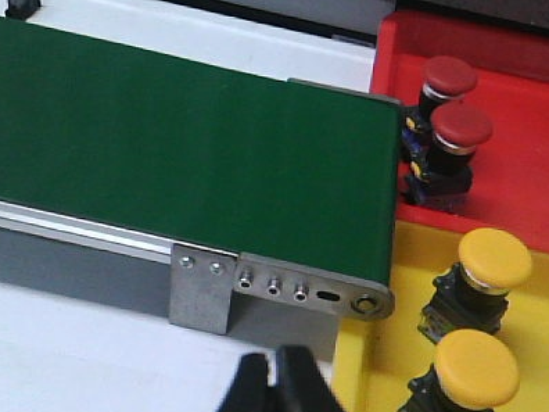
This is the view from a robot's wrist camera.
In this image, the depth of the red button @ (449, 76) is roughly 45.6 cm.
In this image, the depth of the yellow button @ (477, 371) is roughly 30.2 cm.
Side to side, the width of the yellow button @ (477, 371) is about 3.7 cm.
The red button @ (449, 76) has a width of 3.4 cm.
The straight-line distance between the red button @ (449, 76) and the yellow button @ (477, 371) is 22.5 cm.
